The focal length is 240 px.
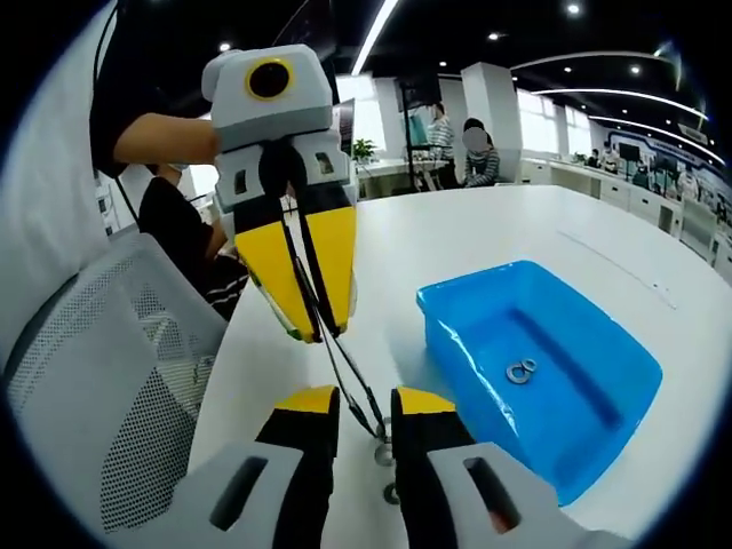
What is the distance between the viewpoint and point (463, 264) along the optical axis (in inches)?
11.88

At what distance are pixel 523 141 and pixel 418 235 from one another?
4.714 metres

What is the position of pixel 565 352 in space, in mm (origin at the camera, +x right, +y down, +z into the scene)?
(162, 60, 141)

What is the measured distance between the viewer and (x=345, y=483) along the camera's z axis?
10.3 centimetres

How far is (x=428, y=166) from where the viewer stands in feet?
6.843

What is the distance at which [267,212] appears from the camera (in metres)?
0.093

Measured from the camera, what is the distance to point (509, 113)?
291.6 cm

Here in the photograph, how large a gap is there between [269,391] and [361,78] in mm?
4851

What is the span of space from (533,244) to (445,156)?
2.257m

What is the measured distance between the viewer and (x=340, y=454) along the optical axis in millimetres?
120

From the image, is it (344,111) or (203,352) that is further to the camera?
(344,111)

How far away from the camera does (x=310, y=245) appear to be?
0.291 feet

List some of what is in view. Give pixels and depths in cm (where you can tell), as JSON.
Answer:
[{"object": "tweezers", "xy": [352, 376]}, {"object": "table", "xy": [458, 252], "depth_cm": 33.6}]

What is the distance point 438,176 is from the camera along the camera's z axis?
7.283ft

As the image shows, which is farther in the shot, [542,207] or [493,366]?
[542,207]

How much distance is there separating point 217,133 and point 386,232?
0.362m

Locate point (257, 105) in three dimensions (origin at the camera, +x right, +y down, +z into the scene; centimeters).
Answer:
(-6.4, -10.2, 10.3)
